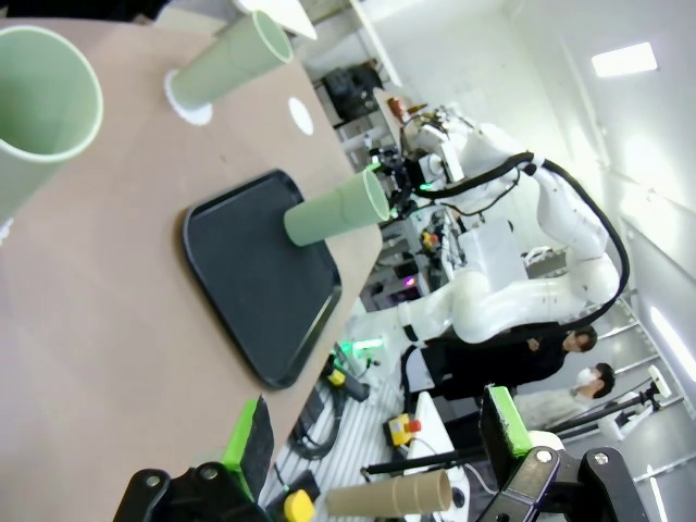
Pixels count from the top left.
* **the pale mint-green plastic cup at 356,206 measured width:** 6.7 centimeters
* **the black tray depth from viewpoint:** 56.4 centimeters
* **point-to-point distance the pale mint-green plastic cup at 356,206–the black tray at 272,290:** 17.7 centimeters
